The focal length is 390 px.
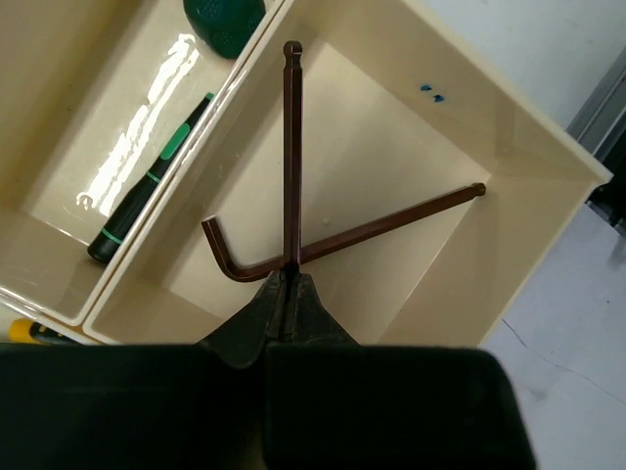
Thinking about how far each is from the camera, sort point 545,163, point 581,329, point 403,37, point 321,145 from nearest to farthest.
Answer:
1. point 403,37
2. point 545,163
3. point 321,145
4. point 581,329

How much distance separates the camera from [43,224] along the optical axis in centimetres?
19.0

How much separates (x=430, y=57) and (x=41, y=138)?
181 mm

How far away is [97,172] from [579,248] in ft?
0.969

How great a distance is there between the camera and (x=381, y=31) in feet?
0.525

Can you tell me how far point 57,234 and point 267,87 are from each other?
12.9cm

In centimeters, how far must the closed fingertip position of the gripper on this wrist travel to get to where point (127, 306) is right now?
7.7

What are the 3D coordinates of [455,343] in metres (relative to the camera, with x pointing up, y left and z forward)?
(-0.051, -0.073, 0.185)

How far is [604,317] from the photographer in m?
0.267

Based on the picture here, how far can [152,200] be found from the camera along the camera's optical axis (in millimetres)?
135

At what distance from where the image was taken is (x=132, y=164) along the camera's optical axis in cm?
19.4

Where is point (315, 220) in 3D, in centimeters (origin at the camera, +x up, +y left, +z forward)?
(1.0, -0.5, 21.6)

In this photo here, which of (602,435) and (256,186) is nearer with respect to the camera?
(256,186)

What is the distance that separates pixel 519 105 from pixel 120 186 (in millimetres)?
186

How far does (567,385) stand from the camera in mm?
274

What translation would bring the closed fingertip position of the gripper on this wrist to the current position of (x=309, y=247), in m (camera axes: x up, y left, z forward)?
(0.012, -0.008, 0.067)

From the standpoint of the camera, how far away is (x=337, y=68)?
20.2cm

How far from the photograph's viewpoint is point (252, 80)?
0.159m

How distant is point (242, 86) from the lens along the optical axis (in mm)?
139

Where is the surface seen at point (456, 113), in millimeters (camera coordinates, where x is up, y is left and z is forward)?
(61, -73, 186)

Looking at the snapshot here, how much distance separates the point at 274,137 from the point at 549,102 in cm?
16.9

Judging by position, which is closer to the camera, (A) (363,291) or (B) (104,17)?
(B) (104,17)

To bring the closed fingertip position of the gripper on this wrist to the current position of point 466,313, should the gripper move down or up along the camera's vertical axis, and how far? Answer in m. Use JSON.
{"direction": "down", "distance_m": 0.020}

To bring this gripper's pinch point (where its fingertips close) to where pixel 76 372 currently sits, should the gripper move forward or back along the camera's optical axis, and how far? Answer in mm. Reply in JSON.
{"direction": "back", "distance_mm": 117}

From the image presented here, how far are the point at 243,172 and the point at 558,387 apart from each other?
0.874 feet

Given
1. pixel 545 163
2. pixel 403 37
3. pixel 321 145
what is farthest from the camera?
pixel 321 145
